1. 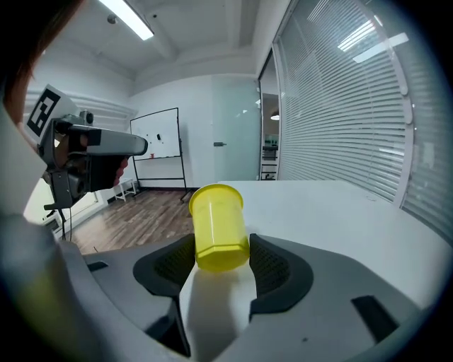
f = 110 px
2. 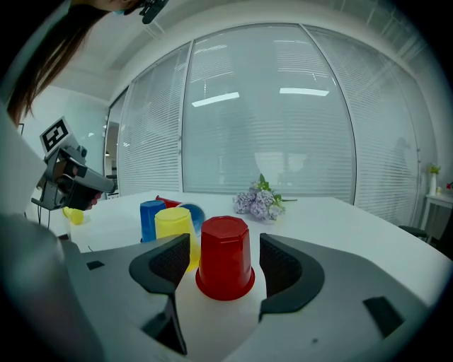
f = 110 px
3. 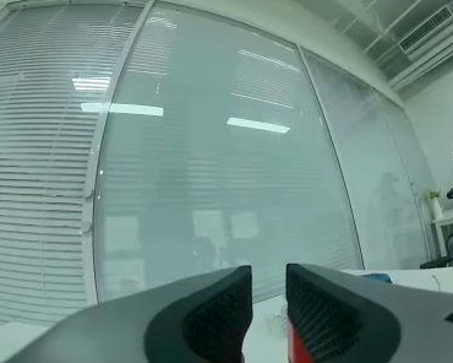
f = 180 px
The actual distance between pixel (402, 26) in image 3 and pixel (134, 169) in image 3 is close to 148.4 inches.
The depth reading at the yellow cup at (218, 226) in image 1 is 3.5 inches.
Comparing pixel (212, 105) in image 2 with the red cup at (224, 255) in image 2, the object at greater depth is pixel (212, 105) in image 2.
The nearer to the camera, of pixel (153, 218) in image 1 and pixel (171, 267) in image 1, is pixel (171, 267) in image 1.
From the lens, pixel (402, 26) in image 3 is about 57.4 inches away.
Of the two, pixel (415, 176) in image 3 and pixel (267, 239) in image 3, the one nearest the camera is pixel (267, 239) in image 3.
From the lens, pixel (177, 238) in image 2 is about 3.0 inches away.
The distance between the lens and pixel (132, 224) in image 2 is 9.0 inches.
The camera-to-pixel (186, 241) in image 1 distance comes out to 3.1 inches.
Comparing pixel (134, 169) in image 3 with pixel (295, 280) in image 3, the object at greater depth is pixel (134, 169) in image 3.
